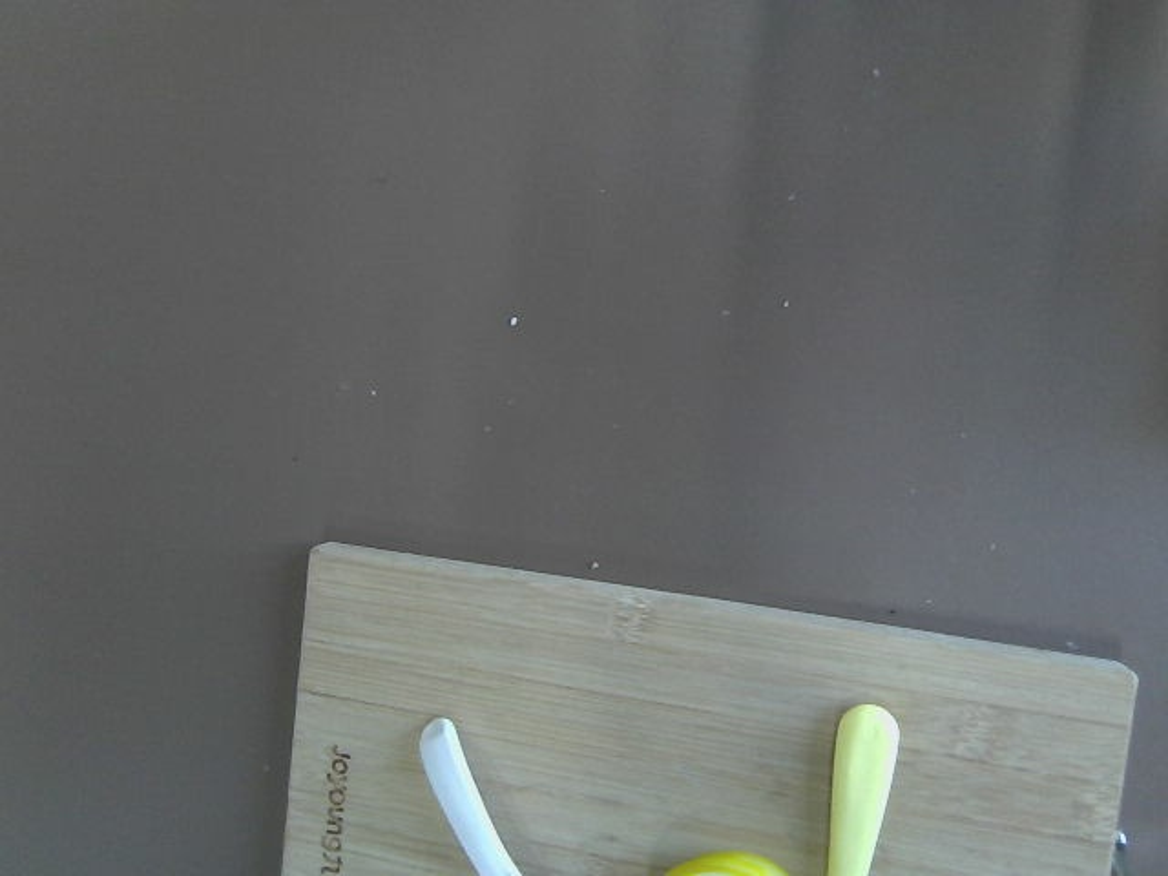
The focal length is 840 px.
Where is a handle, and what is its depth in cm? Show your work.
Pixel: (865, 738)
Opposite edges: (833, 788), (888, 794)
Size in pixels = √((888 − 833)² + (794 − 788)²) = 55 px
Actual size ≈ 2.0 cm
Distance = focal length × actual size / size in pixels = 840 × 2.0 / 55 = 30.5 cm
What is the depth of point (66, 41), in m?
0.40
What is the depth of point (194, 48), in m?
0.39
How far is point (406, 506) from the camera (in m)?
0.37
